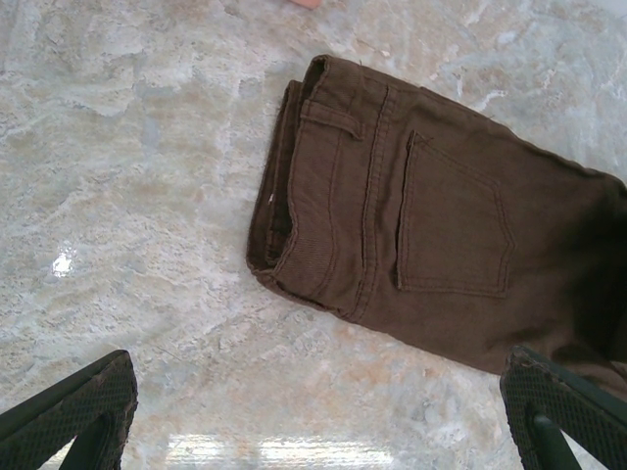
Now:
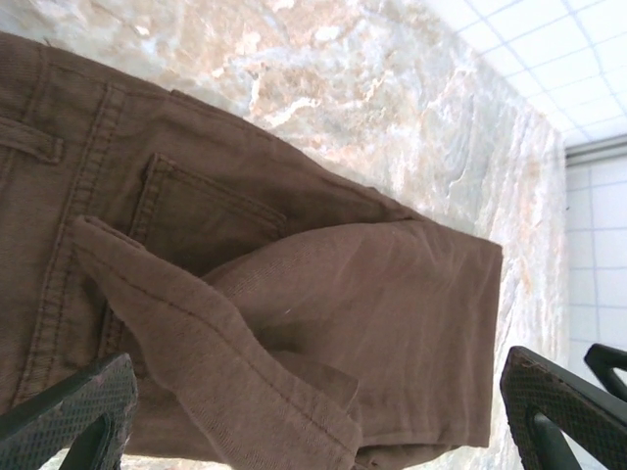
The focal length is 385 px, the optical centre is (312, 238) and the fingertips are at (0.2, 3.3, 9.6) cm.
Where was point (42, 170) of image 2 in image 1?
[355, 144]
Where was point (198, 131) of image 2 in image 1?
[437, 115]
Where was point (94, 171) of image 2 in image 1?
[382, 144]
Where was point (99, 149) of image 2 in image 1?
[384, 129]
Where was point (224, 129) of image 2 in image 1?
[453, 113]
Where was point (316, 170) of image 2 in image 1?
[522, 143]
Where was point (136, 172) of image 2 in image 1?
[403, 144]
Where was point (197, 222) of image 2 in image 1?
[437, 183]
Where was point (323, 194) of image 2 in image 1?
[527, 163]
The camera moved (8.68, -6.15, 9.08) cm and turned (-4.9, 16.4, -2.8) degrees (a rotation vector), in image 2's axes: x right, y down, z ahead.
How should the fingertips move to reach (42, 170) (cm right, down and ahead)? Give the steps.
Same point in image 1: (355, 144)
Lens distortion: small
Corrected for the turn = (355, 144) rotated by (4.9, -16.4, 2.8) degrees = (249, 107)
Shift in x = 249 − 42 = 207 px
Pixels from centre = 249 − 312 = -63 px
Depth = (focal length × move right − pixels from centre × move ahead) ÷ shift = (385 × 8.68 − (-63) × 9.08) ÷ 207 = (3341.8 − (-572.04)) ÷ 207 = 3913.84 ÷ 207 = 18.9 cm
Right of the camera ≈ -13.4 cm
Down from the camera ≈ -3.4 cm
From the fingertips = (right, down, depth) − fingertips = (-13.4, -3.4, 18.9) − (0.2, 3.3, 9.6) = (-13.6, -6.7, 9.3) cm
Would the fingertips close on that exact spot? no
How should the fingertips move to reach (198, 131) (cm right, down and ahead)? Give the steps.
Same point in image 1: (437, 115)
Lens distortion: small
Corrected for the turn = (437, 115) rotated by (4.9, -16.4, 2.8) degrees = (331, 88)
Shift in x = 331 − 198 = 133 px
Pixels from centre = 331 − 312 = 19 px
Depth = (focal length × move right − pixels from centre × move ahead) ÷ shift = (385 × 8.68 − 19 × 9.08) ÷ 133 = (3341.8 − 172.52) ÷ 133 = 3169.28 ÷ 133 = 23.8 cm
Right of the camera = (x − centre x) × depth ÷ focal length = (198 − 312) × 23.8 ÷ 385 = -7.0 cm
Down from the camera = (y − centre y) × depth ÷ focal length = (131 − 238) × 23.8 ÷ 385 = -6.6 cm
From the fingertips = (right, down, depth) − fingertips = (-7.0, -6.6, 23.8) − (0.2, 3.3, 9.6) = (-7.2, -9.9, 14.2) cm
Would the fingertips close on that exact spot? no
